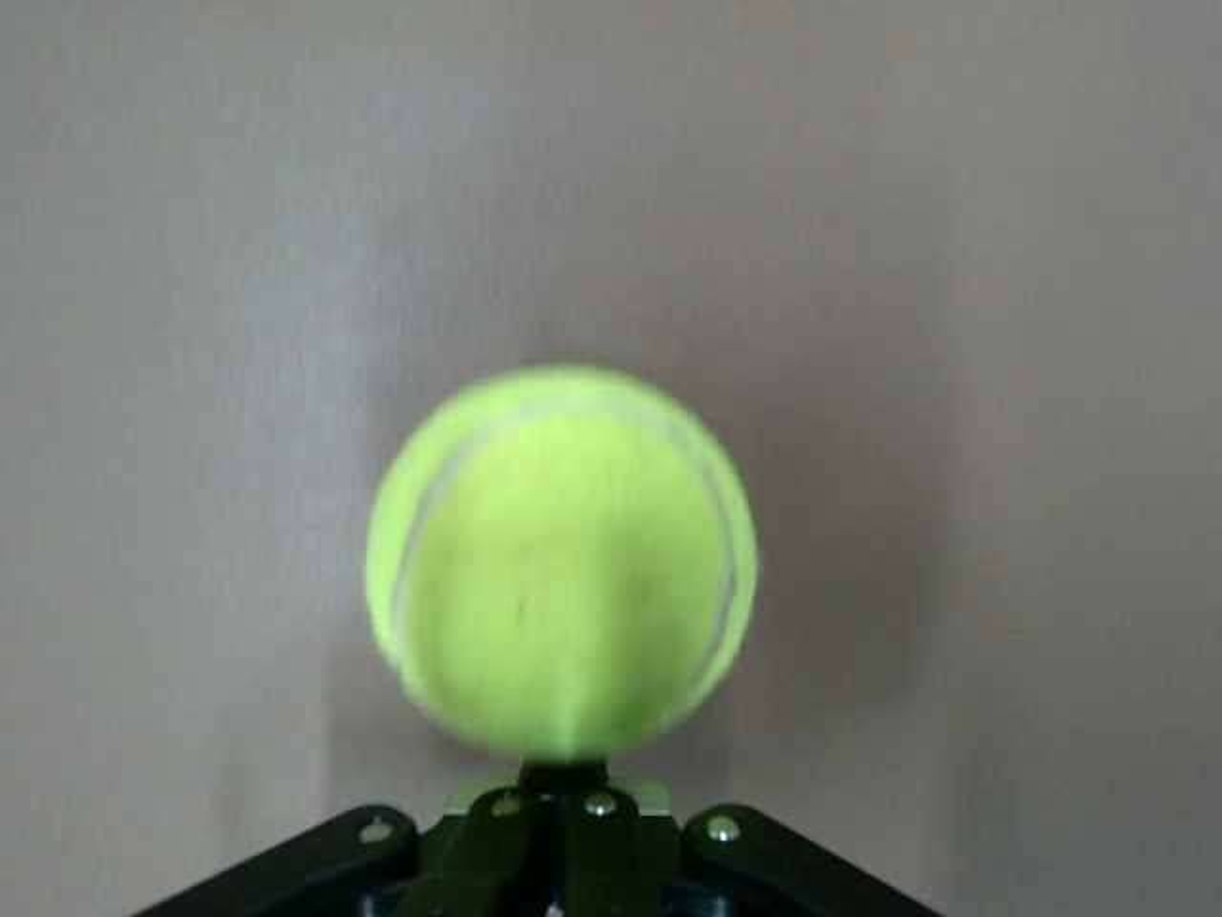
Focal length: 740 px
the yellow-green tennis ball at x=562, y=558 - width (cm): 6.6
